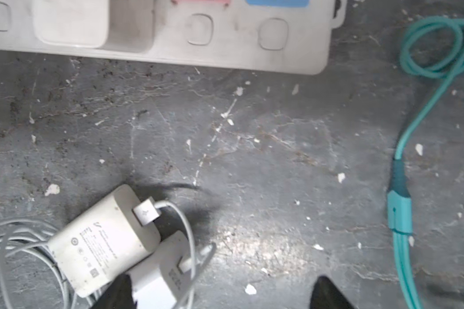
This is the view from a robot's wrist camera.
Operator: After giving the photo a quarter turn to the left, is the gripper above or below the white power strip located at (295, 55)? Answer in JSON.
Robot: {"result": "below"}
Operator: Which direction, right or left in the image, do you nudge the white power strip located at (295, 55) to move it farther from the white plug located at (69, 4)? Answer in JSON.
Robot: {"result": "right"}
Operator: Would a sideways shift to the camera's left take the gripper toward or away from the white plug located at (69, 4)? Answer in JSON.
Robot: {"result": "toward"}
